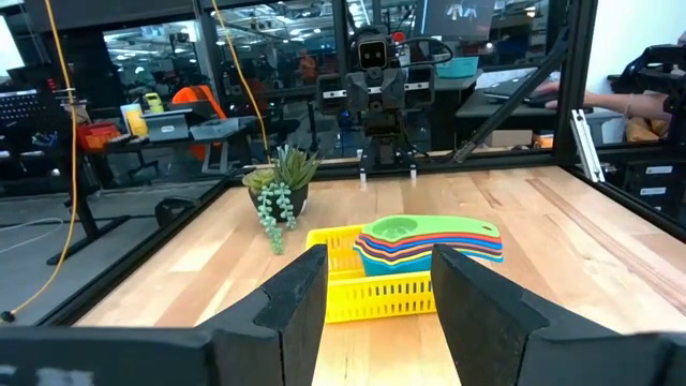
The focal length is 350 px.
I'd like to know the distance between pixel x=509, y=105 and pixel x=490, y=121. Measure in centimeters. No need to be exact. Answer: 5 cm
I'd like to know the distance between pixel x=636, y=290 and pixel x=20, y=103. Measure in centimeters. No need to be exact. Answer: 303 cm
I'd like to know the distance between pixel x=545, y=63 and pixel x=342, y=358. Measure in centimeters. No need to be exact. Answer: 66 cm
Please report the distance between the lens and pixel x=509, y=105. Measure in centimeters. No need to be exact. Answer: 70 cm
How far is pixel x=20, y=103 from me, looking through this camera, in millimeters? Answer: 2154 mm
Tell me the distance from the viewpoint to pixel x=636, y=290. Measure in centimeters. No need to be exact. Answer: 36 cm
